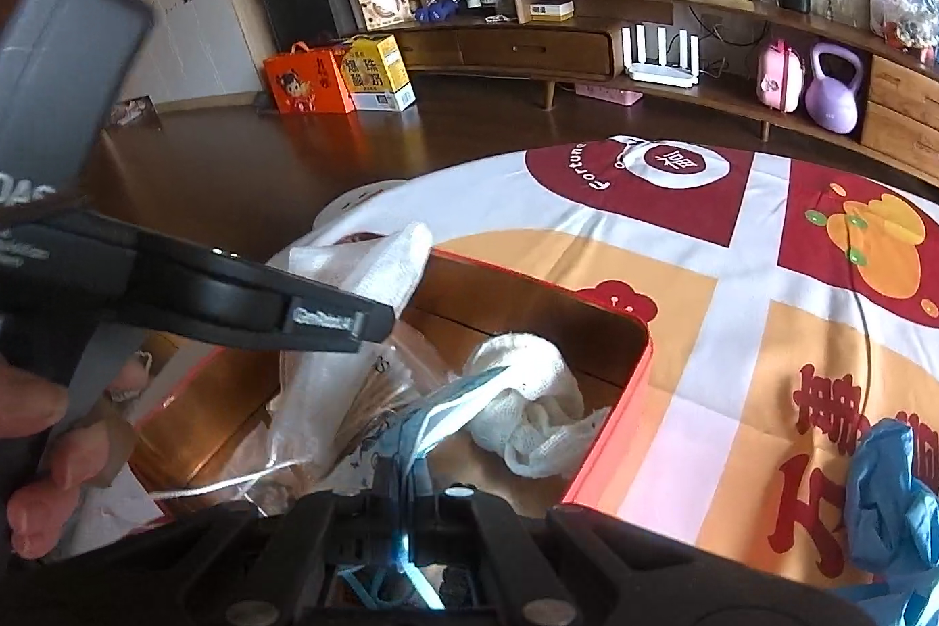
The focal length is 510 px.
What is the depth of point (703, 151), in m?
0.391
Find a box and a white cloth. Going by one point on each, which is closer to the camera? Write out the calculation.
Box: pixel (539, 11), depth ≈ 136.2 cm
White cloth: pixel (535, 426), depth ≈ 19.4 cm
Depths: 19.4 < 136.2
Answer: white cloth
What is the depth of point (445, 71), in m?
1.759
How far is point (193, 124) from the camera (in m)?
2.676
